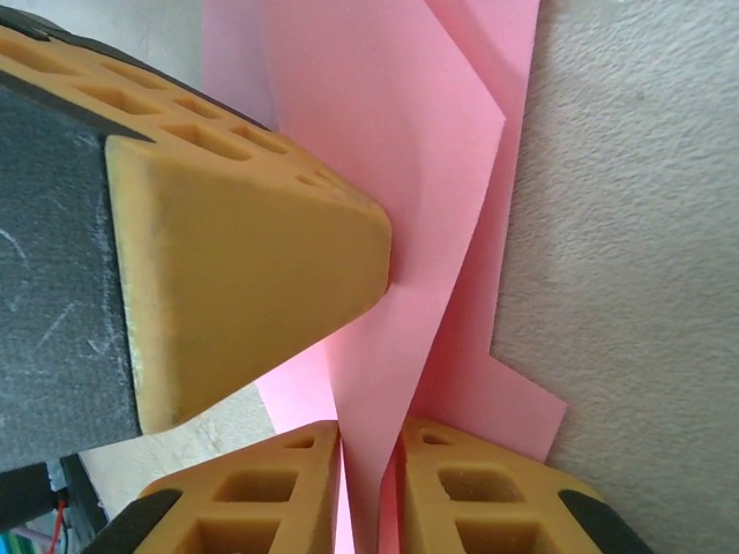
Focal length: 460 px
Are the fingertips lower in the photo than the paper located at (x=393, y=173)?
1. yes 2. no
1. yes
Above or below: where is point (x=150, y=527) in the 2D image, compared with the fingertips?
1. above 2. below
2. below
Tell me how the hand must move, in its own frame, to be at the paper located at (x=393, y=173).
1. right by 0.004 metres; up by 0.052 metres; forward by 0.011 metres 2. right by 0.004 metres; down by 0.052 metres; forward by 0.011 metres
1. right by 0.004 metres; up by 0.052 metres; forward by 0.011 metres
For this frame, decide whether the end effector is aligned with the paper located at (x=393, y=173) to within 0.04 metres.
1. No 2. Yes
1. No
